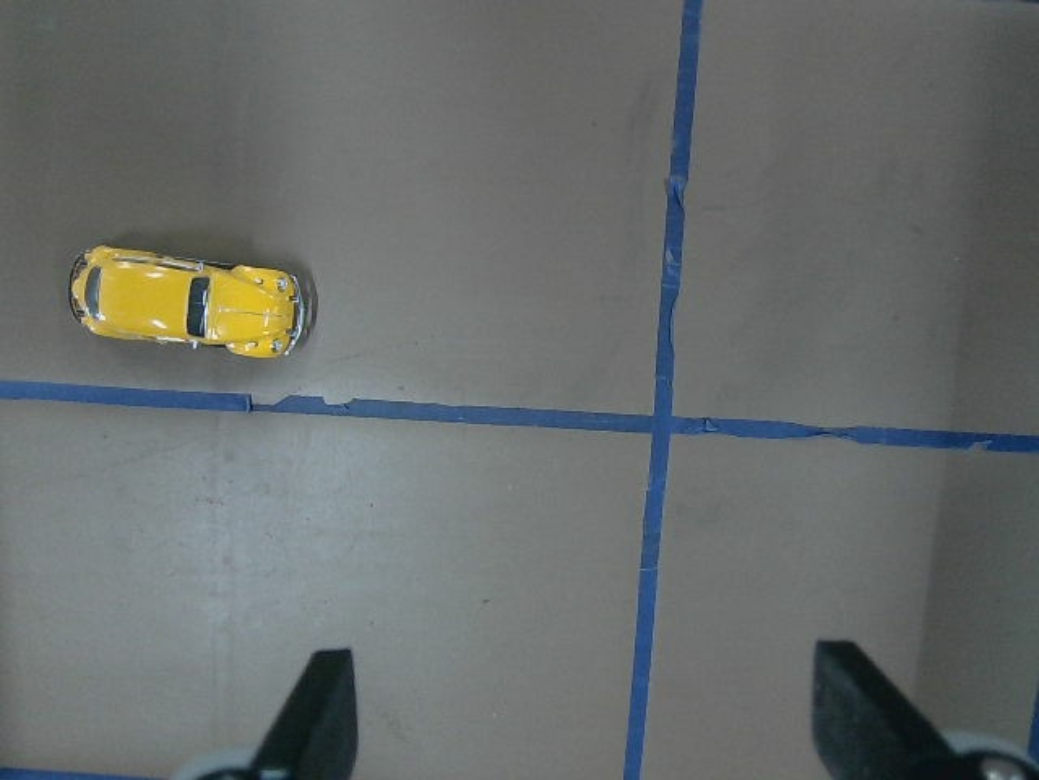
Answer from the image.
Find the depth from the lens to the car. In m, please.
Looks like 0.380 m.
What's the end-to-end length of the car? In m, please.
About 0.122 m.
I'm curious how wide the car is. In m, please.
Around 0.045 m, I'd say.
